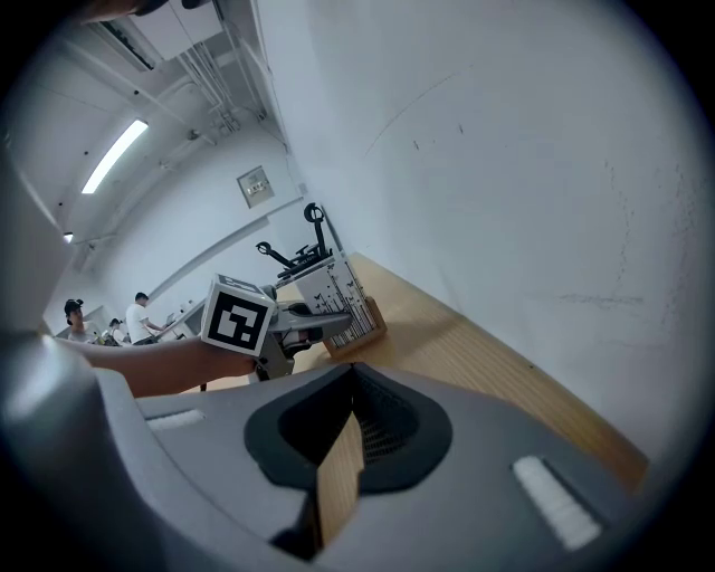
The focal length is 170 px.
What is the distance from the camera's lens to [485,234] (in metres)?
0.156

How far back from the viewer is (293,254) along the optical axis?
275.0 centimetres

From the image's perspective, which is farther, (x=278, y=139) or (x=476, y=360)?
(x=278, y=139)

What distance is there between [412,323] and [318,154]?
0.833m

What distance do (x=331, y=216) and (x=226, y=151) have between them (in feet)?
8.298

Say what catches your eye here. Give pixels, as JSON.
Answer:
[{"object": "person", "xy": [140, 316]}]

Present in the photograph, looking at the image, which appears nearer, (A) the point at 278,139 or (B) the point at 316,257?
(B) the point at 316,257

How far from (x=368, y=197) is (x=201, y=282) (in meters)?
3.589

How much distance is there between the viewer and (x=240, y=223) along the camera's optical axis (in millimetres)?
2368

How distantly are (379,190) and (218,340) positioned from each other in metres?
0.400

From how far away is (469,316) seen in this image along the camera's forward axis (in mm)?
237

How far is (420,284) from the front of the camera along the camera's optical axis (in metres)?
0.365

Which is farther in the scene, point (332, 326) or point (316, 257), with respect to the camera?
point (316, 257)

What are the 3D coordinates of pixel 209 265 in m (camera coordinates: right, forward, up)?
(-2.610, 2.479, 0.316)

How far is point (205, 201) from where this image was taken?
2.057m

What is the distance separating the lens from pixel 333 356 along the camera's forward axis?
0.268 meters

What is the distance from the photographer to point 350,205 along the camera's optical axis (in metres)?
0.619

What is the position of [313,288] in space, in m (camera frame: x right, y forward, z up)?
(-0.061, 0.245, -0.009)
